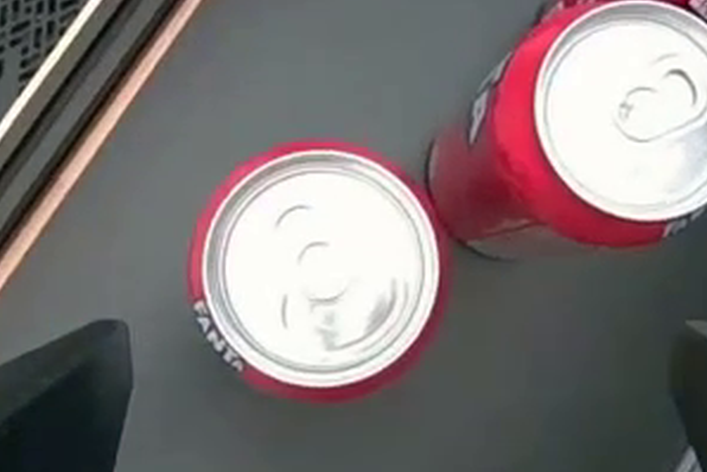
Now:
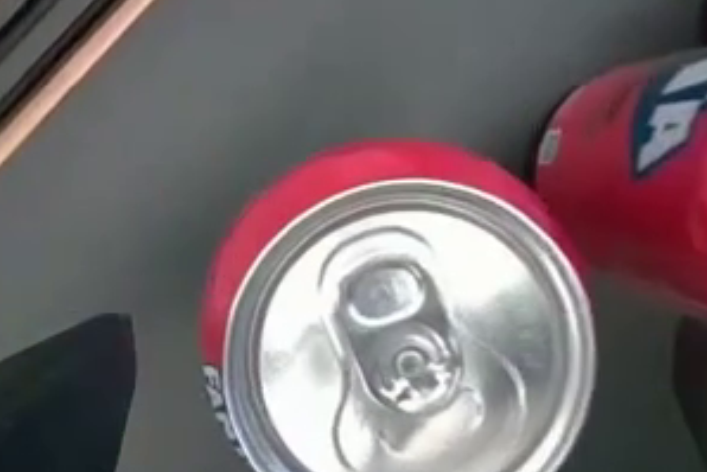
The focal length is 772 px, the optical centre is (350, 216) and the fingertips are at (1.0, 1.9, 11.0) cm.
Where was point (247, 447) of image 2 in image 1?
[225, 332]
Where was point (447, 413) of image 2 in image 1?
[352, 297]
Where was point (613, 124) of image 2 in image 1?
[459, 124]
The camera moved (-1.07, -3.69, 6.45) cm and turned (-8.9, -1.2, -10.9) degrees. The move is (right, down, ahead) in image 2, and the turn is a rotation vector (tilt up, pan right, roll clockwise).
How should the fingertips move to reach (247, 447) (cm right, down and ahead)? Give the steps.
In image 1: (225, 332)
Lens distortion: small
Without the rotation = (225, 332) rotated by (8.9, 1.2, 10.9) degrees = (234, 188)
Shift in y = 188 - 447 = -259 px
Pixels from centre = 188 - 216 = -28 px
Depth = (focal length * move down - pixels from centre * move ahead) / shift = (772 * (-3.69) - (-28) * 6.45) / (-259) = (-2848.68 - (-180.6)) / (-259) = -2668.08 / (-259) = 10.3 cm
Right of the camera = (x - centre x) * depth / focal length = (247 - 350) * 10.3 / 772 = -1.4 cm
Down from the camera = (y - centre y) * depth / focal length = (447 - 216) * 10.3 / 772 = 3.1 cm
From the fingertips = (right, down, depth) - fingertips = (-1.4, 3.1, 10.3) - (1.0, 1.9, 11.0) = (-2.4, 1.2, -0.7) cm
Would closing now pinch that exact spot? maybe
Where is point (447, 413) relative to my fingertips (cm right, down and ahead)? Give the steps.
In image 1: (352, 297)
Lens distortion: small
Without the rotation = (352, 297) rotated by (8.9, 1.2, 10.9) degrees = (364, 178)
Shift in y = 178 - 413 = -235 px
Pixels from centre = 178 - 216 = -38 px
Depth = (focal length * move down - pixels from centre * move ahead) / shift = (772 * (-3.69) - (-38) * 6.45) / (-235) = (-2848.68 - (-245.1)) / (-235) = -2603.58 / (-235) = 11.1 cm
Right of the camera = (x - centre x) * depth / focal length = (447 - 350) * 11.1 / 772 = 1.4 cm
Down from the camera = (y - centre y) * depth / focal length = (413 - 216) * 11.1 / 772 = 2.8 cm
From the fingertips = (right, down, depth) - fingertips = (1.4, 2.8, 11.1) - (1.0, 1.9, 11.0) = (0.4, 0.9, 0.1) cm
Would closing now pinch that exact spot? yes
